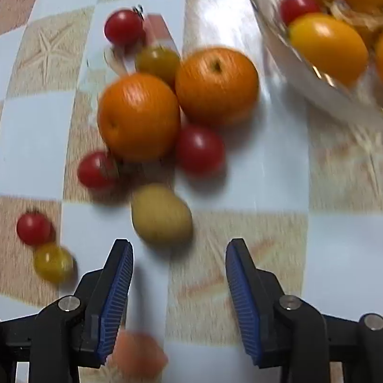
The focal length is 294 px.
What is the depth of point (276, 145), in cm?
12.8
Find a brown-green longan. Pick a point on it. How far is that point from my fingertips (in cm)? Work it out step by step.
Where the fingertips would meet: at (180, 254), depth ≈ 12.9 cm
Brown-green longan: at (162, 213), depth ≈ 11.6 cm
Ahead = object depth − fingertip depth = 11.6 − 12.9 = -1.3 cm
Right of the fingertips ≈ -0.8 cm
Down from the fingertips ≈ -2.1 cm
Total distance = √(ahead² + right² + down²) = √((-1.3)² + (-0.8)² + (-2.1)²) = 2.6 cm
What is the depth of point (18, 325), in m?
0.069
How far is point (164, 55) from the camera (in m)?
0.129
